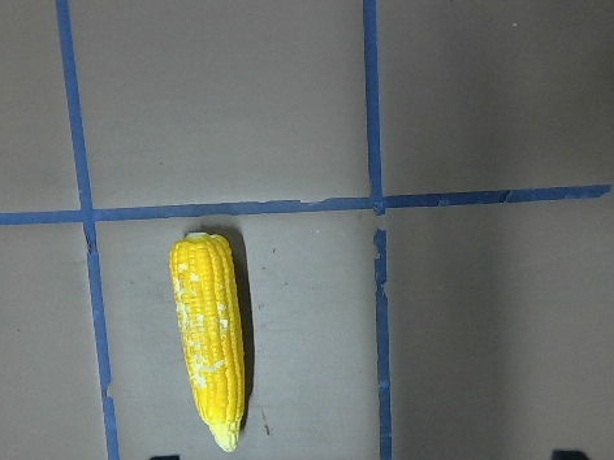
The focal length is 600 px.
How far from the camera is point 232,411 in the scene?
480 mm

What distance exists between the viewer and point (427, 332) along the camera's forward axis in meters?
0.50

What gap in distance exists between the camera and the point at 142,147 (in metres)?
0.49

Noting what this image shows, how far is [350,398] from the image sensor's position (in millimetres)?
510

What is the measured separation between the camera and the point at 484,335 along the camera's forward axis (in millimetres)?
496

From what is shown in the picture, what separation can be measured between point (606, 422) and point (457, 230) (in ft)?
0.69

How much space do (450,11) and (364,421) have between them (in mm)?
340

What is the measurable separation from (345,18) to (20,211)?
306mm

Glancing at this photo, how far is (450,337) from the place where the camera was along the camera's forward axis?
1.633 ft

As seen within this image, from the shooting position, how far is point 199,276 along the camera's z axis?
1.487 ft

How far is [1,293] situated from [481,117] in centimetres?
42.2

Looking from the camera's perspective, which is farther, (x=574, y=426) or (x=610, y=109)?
(x=574, y=426)

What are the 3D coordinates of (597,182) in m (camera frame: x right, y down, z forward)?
(0.229, -0.037, 0.474)

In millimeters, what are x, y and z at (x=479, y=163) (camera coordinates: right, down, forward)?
(136, -53, 477)

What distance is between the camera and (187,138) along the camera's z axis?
0.49m

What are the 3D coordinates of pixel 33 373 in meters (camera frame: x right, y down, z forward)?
(-0.238, 0.125, 0.523)

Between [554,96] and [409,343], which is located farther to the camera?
[409,343]

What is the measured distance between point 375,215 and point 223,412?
200 millimetres

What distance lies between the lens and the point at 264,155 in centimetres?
48.6

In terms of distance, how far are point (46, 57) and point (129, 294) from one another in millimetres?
200
